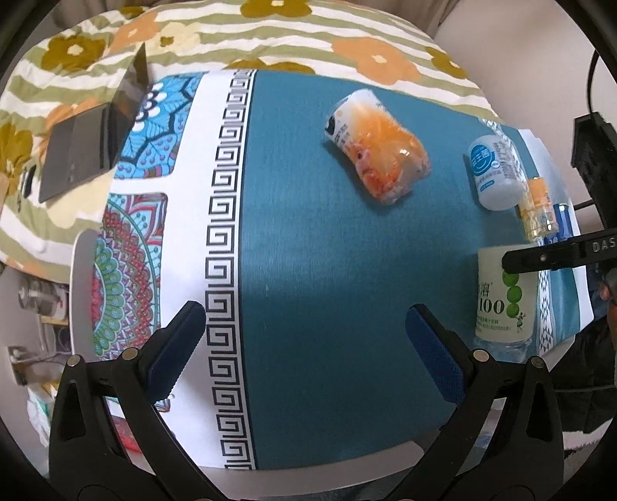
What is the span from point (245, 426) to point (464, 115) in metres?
0.484

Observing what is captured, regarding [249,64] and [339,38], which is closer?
[249,64]

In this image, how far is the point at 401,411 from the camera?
0.507 ft

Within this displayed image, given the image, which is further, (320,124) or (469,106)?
(469,106)

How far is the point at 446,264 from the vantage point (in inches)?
7.87

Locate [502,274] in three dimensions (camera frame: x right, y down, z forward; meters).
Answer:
(0.167, 0.033, 0.151)

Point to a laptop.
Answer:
(91, 147)

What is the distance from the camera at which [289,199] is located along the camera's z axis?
0.190 meters

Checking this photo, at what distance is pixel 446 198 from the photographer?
221 millimetres

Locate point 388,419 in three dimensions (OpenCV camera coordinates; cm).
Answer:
(7.0, 15.9, 15.1)

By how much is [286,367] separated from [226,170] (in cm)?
16.4

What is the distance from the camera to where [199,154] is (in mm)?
187

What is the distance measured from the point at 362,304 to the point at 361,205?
8.3 cm

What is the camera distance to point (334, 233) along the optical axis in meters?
0.189

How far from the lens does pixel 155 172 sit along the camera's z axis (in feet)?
0.575

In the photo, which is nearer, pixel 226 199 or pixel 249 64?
pixel 226 199

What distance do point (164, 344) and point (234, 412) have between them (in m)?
0.115

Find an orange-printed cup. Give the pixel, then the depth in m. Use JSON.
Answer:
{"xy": [380, 149], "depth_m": 0.160}

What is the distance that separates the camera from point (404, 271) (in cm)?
19.1
